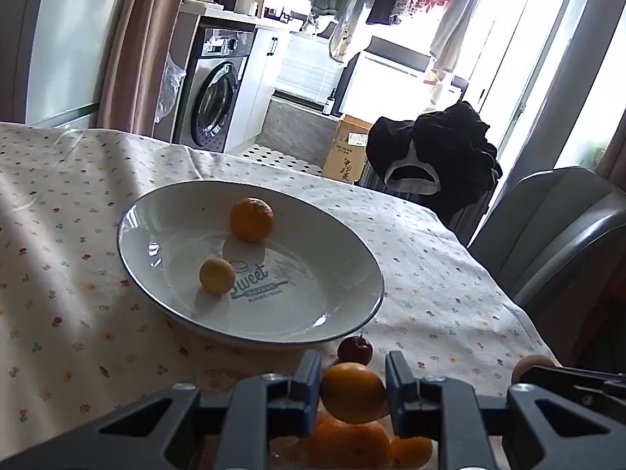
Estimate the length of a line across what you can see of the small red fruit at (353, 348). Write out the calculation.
Real span ≈ 2.4 cm
Opposite edges: (338, 347), (373, 351)
Apparent span = √((373 − 338)² + (351 − 347)²) = 35 px
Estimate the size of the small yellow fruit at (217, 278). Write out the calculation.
Real span ≈ 2.7 cm
Opposite edges: (211, 258), (223, 295)
Apparent span = √((223 − 211)² + (295 − 258)²) = 39 px
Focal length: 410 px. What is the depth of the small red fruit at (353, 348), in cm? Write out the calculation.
Distance = focal length × real span / apparent span = 410 × 2.4 / 35 = 28.1 cm
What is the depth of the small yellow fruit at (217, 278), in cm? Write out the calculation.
Distance = focal length × real span / apparent span = 410 × 2.7 / 39 = 28.4 cm
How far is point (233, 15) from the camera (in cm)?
148.2
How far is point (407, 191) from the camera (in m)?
1.29
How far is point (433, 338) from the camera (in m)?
0.34
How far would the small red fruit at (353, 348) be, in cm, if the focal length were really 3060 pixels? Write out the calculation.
Distance = focal length × real span / apparent span = 3060 × 2.4 / 35 = 209.8 cm
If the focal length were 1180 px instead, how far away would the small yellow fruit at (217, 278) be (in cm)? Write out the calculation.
Distance = focal length × real span / apparent span = 1180 × 2.7 / 39 = 81.7 cm
